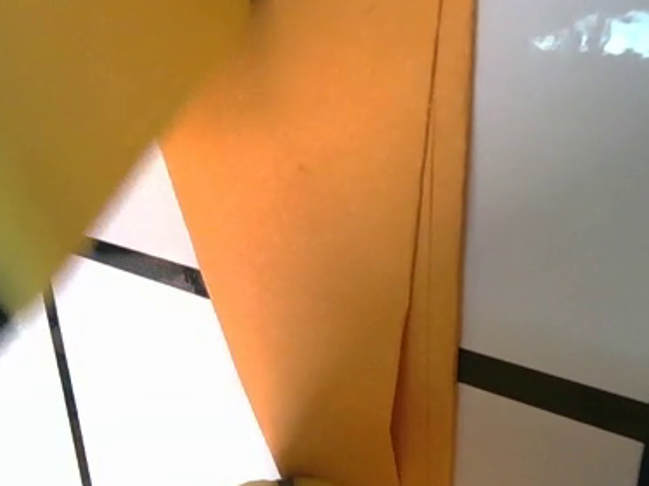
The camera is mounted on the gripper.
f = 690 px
### What is the distance between the camera and pixel <450, 140>?
It's roughly 6.2 cm from the lens.

### What distance is pixel <308, 243> from the camera at?
It's roughly 7.5 cm from the lens.

### between pixel <109, 334> and pixel <319, 64> which is further from camera
That would be pixel <109, 334>.

### Report the depth value at pixel <57, 467>.
The depth is 14.1 cm.

### Pick the farther one: pixel <26, 367> or pixel <428, 230>.
Pixel <26, 367>, it's more distant.

### Could you work out the distance between pixel <319, 64> and pixel <109, 334>?
They're about 6.5 cm apart.

### What distance is there between pixel <26, 367> and pixel <428, 230>?
Best guess: 10.3 cm.

